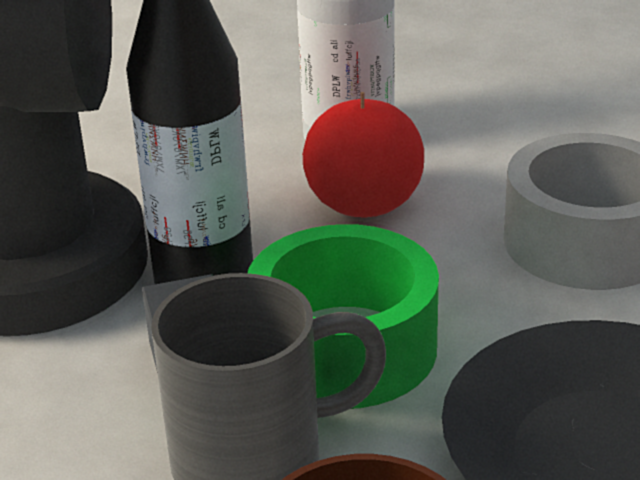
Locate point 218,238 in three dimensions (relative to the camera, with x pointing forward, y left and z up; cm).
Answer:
(69.6, 5.7, 0.1)

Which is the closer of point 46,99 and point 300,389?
point 300,389

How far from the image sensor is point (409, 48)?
1.000m

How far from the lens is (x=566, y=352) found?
2.118 feet

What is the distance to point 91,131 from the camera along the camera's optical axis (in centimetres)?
89.9

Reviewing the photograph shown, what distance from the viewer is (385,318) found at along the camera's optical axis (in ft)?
2.033

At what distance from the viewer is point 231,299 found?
599mm

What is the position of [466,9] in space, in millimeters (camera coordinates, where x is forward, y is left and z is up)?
(1062, -125, 197)

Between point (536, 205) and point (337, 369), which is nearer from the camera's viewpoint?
point (337, 369)

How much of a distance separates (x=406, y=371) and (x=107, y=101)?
1.325 feet

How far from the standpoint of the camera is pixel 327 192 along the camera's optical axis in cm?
76.1

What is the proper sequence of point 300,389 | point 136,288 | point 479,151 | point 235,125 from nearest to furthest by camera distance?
point 300,389 → point 235,125 → point 136,288 → point 479,151

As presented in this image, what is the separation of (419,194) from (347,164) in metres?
0.083

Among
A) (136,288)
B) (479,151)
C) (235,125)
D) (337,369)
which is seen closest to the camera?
(337,369)

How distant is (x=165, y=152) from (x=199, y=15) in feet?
0.250

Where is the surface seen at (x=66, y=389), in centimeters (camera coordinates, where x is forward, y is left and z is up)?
(65.7, 13.4, -7.9)

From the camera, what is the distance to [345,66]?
821 mm

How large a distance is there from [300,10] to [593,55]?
27.6cm

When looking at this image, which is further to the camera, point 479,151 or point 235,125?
point 479,151

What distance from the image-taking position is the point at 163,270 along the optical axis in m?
0.713

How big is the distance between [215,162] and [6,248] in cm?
13.0

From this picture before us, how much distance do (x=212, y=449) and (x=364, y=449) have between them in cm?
8.7

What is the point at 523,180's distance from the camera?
0.727 meters
